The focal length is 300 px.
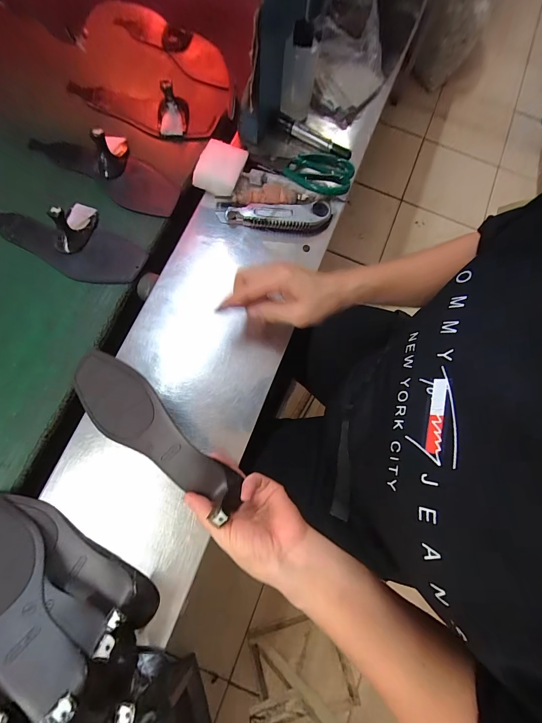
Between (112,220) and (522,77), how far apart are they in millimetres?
2063

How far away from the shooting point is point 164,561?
13.50 inches

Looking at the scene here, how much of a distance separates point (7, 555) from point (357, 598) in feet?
1.128

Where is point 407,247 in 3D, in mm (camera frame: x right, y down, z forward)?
(662, -548, 1471)

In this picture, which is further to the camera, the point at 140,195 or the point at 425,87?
the point at 425,87

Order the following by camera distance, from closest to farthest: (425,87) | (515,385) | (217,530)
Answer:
(515,385) < (217,530) < (425,87)

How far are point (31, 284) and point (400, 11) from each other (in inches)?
26.67

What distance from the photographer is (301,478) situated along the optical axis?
406mm

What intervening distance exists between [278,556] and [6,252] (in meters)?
0.528

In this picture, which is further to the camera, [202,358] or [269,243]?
[269,243]

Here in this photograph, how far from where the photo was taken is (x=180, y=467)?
300 millimetres

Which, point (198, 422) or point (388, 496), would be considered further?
point (198, 422)

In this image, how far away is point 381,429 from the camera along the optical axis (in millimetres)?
265

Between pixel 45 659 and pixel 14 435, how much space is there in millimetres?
236

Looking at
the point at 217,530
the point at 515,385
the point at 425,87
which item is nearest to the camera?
the point at 515,385

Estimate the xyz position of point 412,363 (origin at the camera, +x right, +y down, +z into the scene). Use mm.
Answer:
(117, 2, 250)

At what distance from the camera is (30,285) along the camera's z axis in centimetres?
42.2

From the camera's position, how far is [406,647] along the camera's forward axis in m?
0.249

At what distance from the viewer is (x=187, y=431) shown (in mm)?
376

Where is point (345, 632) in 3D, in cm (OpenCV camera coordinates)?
(6.3, 22.9, 25.7)

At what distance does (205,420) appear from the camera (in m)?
0.382

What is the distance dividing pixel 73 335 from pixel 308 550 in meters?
0.388

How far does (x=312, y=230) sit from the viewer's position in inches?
17.57
